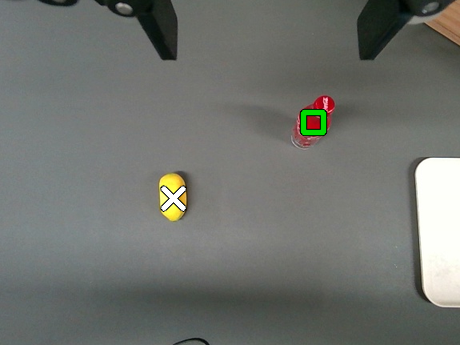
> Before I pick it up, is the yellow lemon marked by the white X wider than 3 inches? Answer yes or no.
no
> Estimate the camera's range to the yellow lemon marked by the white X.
Somewhere near 21.2 inches.
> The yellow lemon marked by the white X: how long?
It measures roughly 3.4 inches.
